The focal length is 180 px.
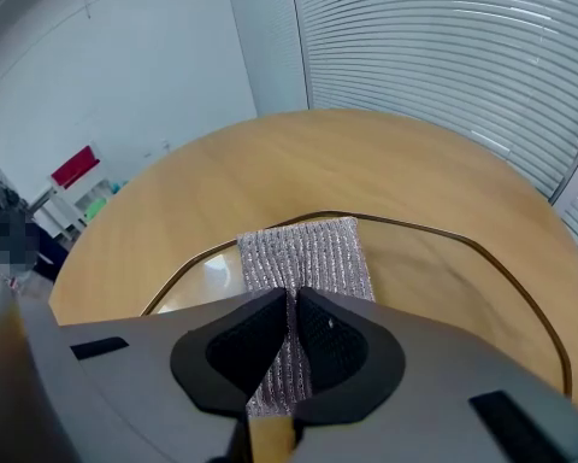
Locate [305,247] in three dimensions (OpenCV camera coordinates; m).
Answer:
(0.012, 0.012, 0.130)

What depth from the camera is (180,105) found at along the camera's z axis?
4.472ft

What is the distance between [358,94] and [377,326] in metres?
0.750

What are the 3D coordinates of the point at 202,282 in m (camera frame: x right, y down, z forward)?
(-0.096, 0.059, 0.194)

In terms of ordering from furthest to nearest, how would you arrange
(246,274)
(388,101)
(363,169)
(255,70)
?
1. (255,70)
2. (388,101)
3. (363,169)
4. (246,274)

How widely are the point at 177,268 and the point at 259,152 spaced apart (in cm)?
26.8

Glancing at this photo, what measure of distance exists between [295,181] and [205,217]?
0.488 ft

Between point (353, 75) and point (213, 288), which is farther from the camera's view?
point (353, 75)

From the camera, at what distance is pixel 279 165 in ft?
1.015

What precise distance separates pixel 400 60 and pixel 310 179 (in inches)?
18.98

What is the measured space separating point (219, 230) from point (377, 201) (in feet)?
0.703

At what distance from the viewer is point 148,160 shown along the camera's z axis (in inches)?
64.70

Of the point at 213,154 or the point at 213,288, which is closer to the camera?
the point at 213,288

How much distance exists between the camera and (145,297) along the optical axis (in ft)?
0.618

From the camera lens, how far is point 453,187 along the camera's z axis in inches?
8.51

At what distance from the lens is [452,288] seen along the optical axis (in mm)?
144

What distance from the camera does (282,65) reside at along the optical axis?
32.08 inches

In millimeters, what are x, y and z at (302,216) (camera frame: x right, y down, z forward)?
(18, -19, 230)

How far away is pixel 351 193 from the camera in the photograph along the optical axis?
242 mm

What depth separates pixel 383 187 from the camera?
240 mm

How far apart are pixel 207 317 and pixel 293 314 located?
58mm

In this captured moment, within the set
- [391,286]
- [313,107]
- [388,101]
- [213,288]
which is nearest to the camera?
[391,286]
